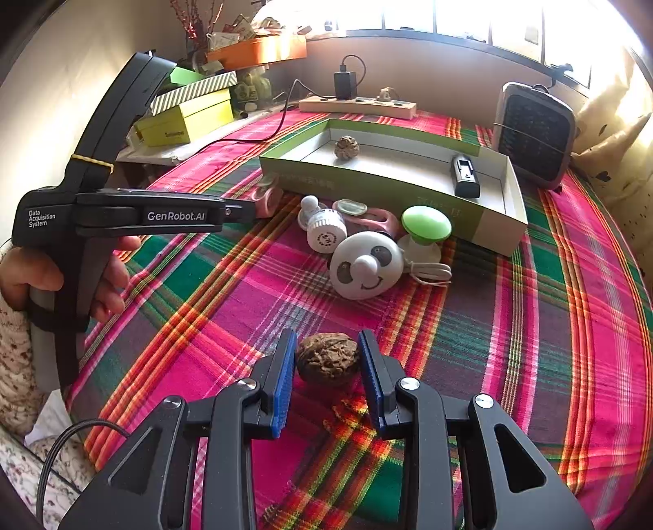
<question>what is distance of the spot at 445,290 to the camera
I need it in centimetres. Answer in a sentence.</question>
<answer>From where the picture was taken, the spot at 445,290 is about 14.8 cm away.</answer>
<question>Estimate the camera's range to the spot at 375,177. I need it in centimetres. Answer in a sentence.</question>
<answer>As far as I can tell, the spot at 375,177 is 17.5 cm from the camera.</answer>
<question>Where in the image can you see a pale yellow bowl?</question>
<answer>This image doesn't seem to have a pale yellow bowl in it.</answer>
